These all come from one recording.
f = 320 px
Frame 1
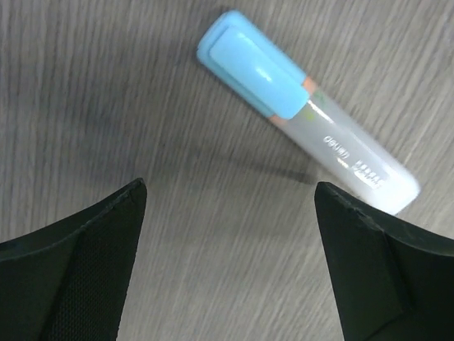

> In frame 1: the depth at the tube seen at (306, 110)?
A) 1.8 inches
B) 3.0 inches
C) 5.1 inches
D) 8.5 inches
C)
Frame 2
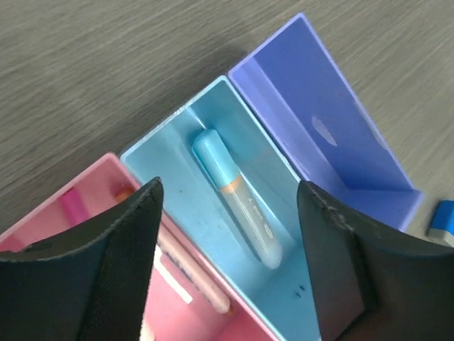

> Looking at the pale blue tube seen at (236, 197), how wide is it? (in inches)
0.9 inches.
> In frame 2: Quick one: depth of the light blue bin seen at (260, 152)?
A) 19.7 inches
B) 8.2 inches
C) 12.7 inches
B)
